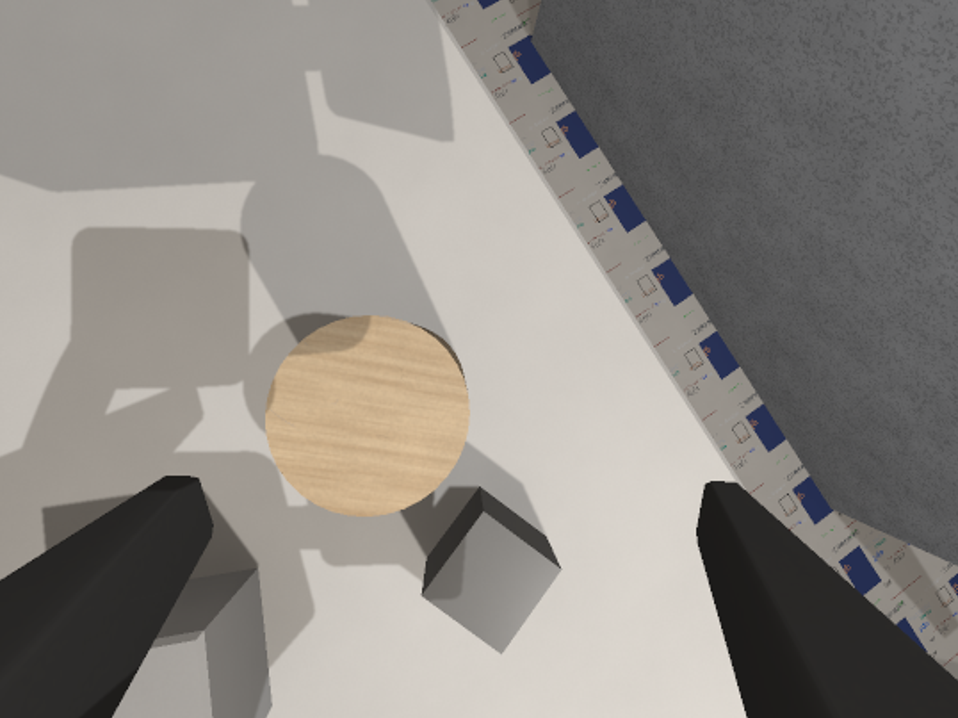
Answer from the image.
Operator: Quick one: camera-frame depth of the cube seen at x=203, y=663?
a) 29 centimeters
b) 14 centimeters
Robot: b
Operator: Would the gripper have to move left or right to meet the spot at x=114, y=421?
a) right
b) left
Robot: b
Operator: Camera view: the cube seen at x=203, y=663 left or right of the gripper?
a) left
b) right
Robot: a
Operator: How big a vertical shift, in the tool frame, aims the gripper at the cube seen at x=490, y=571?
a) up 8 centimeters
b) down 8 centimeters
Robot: b
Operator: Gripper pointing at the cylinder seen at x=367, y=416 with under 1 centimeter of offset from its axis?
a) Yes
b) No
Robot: b
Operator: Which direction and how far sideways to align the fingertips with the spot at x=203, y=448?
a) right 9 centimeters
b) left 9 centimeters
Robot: b
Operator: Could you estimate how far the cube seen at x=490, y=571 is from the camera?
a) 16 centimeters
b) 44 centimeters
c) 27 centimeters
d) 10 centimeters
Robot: a
